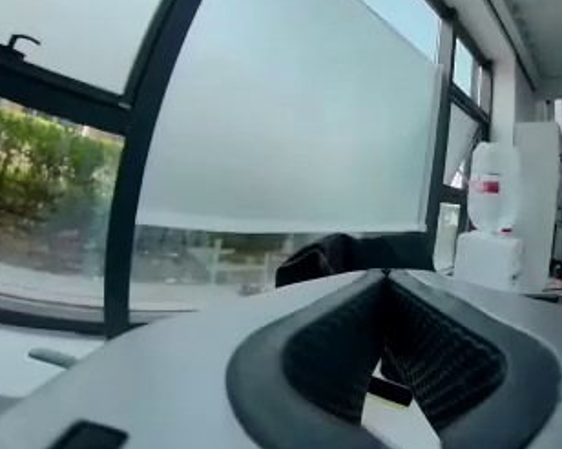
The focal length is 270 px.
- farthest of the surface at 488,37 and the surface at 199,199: The surface at 488,37
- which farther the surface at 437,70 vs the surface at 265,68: The surface at 437,70
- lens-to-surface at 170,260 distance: 1033 millimeters
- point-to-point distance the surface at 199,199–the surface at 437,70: 1827 millimeters
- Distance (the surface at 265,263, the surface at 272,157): 440 millimeters
